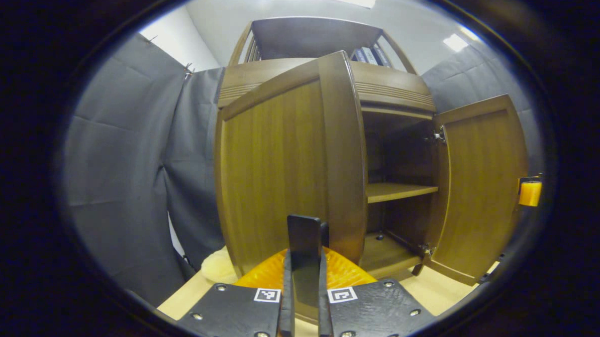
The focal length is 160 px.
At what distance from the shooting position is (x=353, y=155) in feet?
0.47

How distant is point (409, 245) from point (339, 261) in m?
0.55

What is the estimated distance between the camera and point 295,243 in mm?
132

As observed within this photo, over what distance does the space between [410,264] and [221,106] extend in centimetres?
72.9

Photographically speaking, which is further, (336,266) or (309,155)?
(309,155)

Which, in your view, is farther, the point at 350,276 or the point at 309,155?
the point at 309,155

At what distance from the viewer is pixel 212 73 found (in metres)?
0.98

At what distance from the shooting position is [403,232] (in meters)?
0.49

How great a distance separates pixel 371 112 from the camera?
33.6 cm

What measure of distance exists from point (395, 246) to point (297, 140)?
60.5cm

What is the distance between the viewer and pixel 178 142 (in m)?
0.81

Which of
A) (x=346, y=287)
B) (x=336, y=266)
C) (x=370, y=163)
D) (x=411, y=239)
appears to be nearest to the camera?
(x=346, y=287)

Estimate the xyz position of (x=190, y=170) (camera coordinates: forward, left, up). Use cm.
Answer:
(81.1, 66.0, -0.9)

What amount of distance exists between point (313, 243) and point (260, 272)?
0.05 meters

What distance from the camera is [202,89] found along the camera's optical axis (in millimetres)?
936

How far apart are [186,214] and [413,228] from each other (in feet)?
3.81

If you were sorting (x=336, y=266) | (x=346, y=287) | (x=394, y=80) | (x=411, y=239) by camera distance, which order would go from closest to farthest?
(x=346, y=287) → (x=336, y=266) → (x=394, y=80) → (x=411, y=239)

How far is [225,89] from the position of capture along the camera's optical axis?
30.6 centimetres

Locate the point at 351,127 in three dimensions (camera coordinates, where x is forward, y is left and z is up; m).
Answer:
(0.141, -0.048, 0.044)

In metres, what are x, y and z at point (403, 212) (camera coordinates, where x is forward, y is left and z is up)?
(0.516, -0.405, -0.194)

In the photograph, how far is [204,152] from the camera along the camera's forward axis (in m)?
0.86

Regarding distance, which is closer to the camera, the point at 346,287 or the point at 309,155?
the point at 346,287

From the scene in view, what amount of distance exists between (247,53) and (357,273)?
0.77 metres
